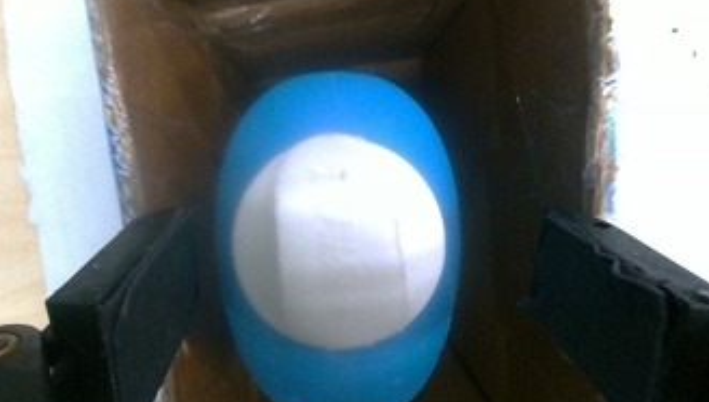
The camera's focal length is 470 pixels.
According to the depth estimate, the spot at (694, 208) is 276 mm from the camera.
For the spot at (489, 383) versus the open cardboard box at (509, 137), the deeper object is the spot at (489, 383).
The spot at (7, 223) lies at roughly 267 mm from the camera.
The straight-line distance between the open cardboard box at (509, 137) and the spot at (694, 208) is 200 mm.
